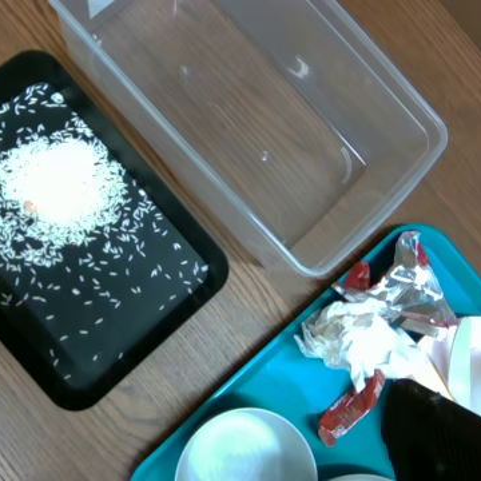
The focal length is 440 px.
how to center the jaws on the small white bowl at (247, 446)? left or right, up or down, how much Aiming the tool tip at the small white bowl at (247, 446) without moving forward requires 6.3 cm right and 27.0 cm down.
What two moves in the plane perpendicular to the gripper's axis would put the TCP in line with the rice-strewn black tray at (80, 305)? To center the rice-strewn black tray at (80, 305) on the tool axis, the gripper moves 8.8 cm left and 15.2 cm down.
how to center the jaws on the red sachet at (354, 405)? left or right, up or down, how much Aiming the tool tip at the red sachet at (354, 405) without moving forward requires 16.4 cm right and 24.2 cm down.
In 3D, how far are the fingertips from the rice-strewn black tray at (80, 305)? The Euclidean distance from the gripper fingertips to the rice-strewn black tray is 31.0 cm.
